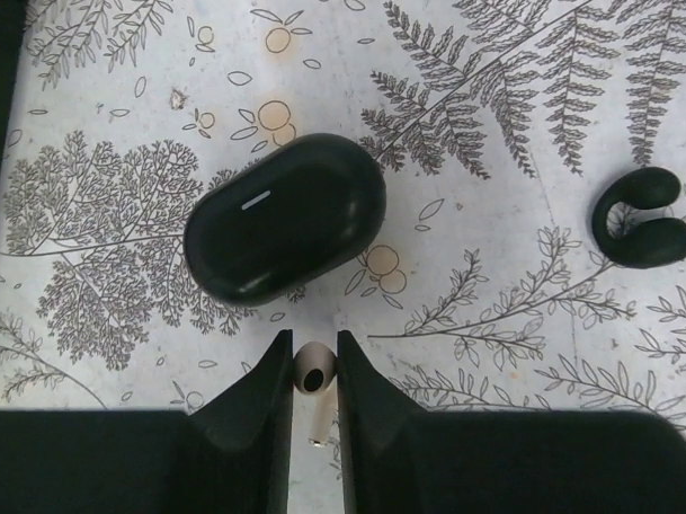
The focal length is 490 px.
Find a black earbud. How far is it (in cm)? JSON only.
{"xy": [656, 245], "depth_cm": 12.5}
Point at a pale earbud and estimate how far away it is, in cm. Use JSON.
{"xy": [314, 371], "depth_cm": 14.0}
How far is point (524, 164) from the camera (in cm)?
14.2
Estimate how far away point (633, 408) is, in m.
0.14
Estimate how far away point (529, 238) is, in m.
0.14
